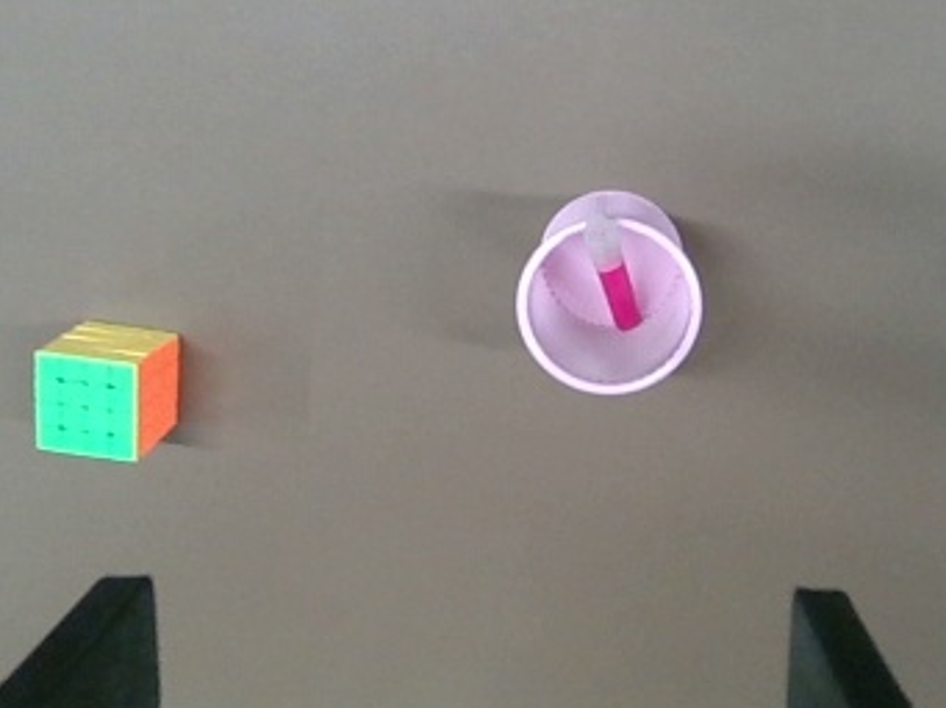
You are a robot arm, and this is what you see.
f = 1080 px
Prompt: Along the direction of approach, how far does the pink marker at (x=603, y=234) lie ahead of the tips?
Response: The remaining forward travel before the fingers are even with the pink marker at (x=603, y=234) is 355 mm.

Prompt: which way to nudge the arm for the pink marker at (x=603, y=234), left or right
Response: To center on the pink marker at (x=603, y=234), the arm must translate right.

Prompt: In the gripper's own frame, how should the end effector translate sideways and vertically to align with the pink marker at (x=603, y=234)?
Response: To line the gripper up with the pink marker at (x=603, y=234) in its own frame, it should move 40 mm to the right and 38 mm up.

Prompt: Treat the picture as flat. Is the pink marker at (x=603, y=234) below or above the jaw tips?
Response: In the picture, the pink marker at (x=603, y=234) is above the jaw tips.

